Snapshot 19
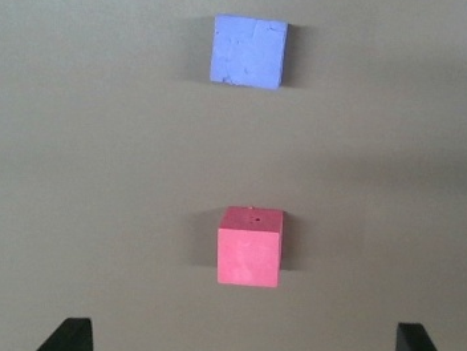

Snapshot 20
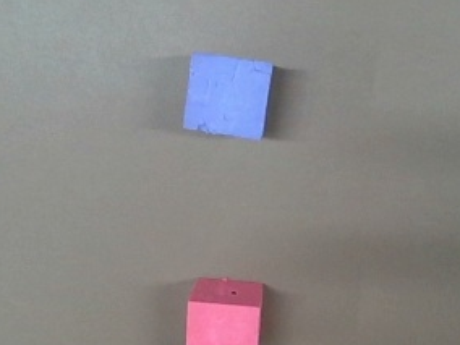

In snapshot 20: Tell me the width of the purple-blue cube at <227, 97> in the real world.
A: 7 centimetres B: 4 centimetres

A

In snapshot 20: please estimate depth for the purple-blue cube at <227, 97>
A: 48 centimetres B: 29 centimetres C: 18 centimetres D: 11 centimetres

A

